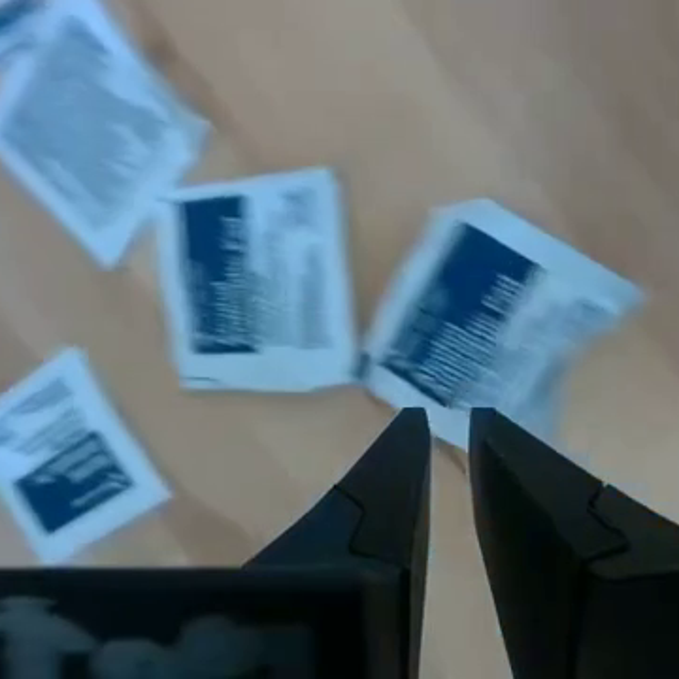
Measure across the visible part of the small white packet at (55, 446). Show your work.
Real span ≈ 4.9 cm
Edges: (15, 385), (110, 530)
Apparent span = √((110 - 15)² + (530 - 385)²) = 173 px
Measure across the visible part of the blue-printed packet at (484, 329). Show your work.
Real span ≈ 4.1 cm
Edges: (397, 277), (560, 375)
Apparent span = √((560 - 397)² + (375 - 277)²) = 190 px
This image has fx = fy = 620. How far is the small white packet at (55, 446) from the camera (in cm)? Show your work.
Distance from the camera = focal length × real span / apparent span = 620 × 4.9 / 173 = 17.6 cm
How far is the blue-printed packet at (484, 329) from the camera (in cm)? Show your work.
Distance from the camera = focal length × real span / apparent span = 620 × 4.1 / 190 = 13.4 cm
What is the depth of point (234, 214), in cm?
14.1
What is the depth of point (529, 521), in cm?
8.0
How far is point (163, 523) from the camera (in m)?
0.17
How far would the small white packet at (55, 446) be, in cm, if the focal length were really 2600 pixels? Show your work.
Distance from the camera = focal length × real span / apparent span = 2600 × 4.9 / 173 = 73.6 cm
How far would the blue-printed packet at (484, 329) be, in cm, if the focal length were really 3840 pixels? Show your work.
Distance from the camera = focal length × real span / apparent span = 3840 × 4.1 / 190 = 82.9 cm
